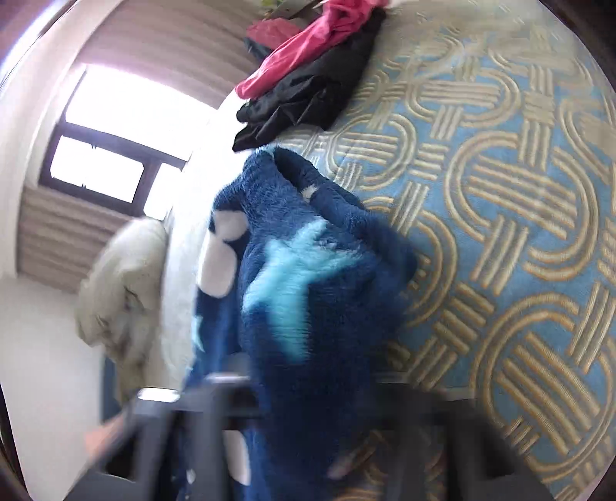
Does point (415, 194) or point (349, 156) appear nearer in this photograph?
point (415, 194)

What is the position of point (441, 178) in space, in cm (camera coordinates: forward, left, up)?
(10.3, -6.8, 4.7)

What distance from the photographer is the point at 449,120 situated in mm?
101

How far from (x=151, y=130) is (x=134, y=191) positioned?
602 millimetres

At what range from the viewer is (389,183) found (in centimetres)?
13.0

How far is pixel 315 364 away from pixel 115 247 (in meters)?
1.104

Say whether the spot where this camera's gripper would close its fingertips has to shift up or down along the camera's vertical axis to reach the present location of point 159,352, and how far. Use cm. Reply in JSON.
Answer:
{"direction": "down", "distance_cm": 23.3}

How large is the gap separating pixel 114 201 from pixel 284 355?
2.501m

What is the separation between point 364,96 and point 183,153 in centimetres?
228.7

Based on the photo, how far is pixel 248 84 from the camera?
0.297 metres

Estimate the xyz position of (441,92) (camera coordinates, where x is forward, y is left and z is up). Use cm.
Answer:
(10.5, -8.6, 11.6)

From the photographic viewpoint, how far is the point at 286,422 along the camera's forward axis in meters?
0.068

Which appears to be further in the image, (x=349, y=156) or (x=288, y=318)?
(x=349, y=156)

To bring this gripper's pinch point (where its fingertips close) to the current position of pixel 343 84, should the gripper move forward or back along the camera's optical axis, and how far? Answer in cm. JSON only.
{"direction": "forward", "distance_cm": 4.6}

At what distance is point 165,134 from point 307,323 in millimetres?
2389

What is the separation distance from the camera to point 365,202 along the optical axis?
5.60 inches

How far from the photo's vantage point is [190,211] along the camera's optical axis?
0.653 meters

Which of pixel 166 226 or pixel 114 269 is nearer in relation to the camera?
pixel 114 269

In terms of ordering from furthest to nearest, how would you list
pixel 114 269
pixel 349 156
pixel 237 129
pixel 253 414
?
pixel 114 269 → pixel 237 129 → pixel 349 156 → pixel 253 414

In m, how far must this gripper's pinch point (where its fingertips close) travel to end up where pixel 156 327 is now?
0.876

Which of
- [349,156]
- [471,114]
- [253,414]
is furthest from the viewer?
[349,156]

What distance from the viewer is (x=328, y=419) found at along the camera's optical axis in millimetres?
71

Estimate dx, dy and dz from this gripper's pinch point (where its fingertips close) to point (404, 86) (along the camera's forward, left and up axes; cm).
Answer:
(0.2, -7.1, 17.6)

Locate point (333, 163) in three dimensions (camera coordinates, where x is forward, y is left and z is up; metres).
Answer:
(0.174, -0.019, 0.084)

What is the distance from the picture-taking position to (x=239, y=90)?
31.7 cm

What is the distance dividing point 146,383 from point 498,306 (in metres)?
1.213

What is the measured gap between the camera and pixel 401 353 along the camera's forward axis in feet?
0.343
